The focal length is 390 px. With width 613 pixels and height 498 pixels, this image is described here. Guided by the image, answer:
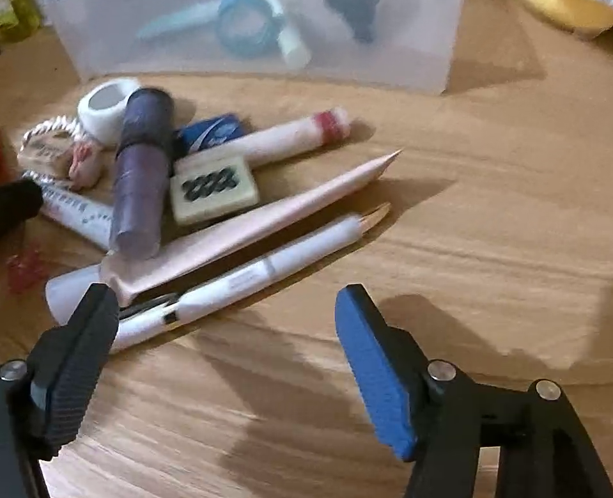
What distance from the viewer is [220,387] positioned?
0.129 meters

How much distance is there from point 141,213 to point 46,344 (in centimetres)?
6.9

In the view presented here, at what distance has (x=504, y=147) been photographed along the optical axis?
18.3cm

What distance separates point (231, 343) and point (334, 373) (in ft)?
0.125

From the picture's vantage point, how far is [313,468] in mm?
113

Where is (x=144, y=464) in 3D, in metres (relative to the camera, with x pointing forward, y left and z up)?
(0.112, 0.050, -0.076)

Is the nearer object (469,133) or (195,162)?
(195,162)

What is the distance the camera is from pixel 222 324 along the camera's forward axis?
0.141m

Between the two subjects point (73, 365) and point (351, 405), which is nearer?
point (73, 365)

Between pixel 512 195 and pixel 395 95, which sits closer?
pixel 512 195

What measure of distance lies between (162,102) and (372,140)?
0.343 feet

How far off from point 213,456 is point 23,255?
0.439ft

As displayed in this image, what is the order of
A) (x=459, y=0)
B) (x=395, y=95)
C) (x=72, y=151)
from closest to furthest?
1. (x=459, y=0)
2. (x=72, y=151)
3. (x=395, y=95)

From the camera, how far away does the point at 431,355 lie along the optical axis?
0.132 m

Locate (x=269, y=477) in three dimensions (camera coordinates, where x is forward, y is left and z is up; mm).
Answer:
(112, 8, -74)

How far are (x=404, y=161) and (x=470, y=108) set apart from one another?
2.46 inches

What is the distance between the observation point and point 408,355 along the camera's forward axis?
3.50 inches

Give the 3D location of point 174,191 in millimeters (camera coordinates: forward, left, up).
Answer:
(155, 54, 23)

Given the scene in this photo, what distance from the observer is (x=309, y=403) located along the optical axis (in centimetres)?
12.5

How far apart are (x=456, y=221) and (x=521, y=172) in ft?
0.167

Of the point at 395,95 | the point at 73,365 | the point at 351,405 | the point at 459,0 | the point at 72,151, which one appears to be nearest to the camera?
the point at 73,365

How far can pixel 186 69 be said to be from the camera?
0.744ft

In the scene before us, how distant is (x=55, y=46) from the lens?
288mm
